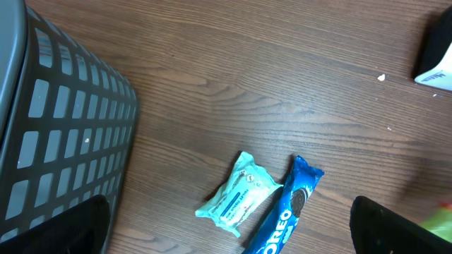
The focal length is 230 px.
Approach-axis distance from fingertips to the teal packet seen at 250,185, please. (in cm) Just the number.

21.0

Would the hand remain short of the white barcode scanner seen at 433,76 following a 50 centimetres forward move along its axis? Yes or no?

no

Relative to my fingertips, how far to the side is the teal packet seen at 250,185 in cm?

3.6 right

How far should the hand move laterally to line up with the white barcode scanner seen at 433,76 in cm?

30.5 right

